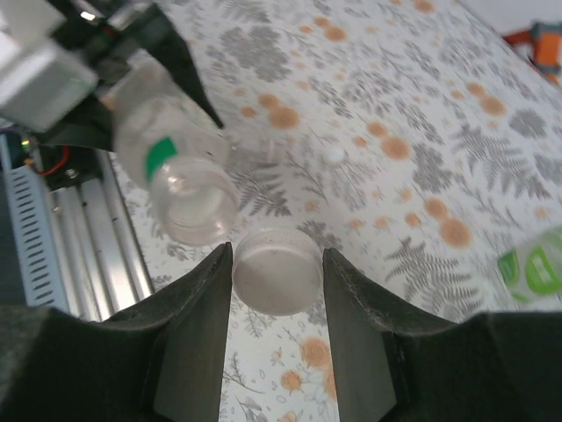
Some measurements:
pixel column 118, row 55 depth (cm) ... 20.9
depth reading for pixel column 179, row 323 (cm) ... 7.2
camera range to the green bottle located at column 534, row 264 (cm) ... 34.9
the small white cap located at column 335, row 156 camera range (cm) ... 49.9
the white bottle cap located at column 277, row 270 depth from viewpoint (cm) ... 14.0
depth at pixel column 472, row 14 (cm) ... 66.9
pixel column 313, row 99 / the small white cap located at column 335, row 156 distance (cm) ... 11.1
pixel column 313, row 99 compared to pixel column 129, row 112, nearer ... pixel column 129, row 112
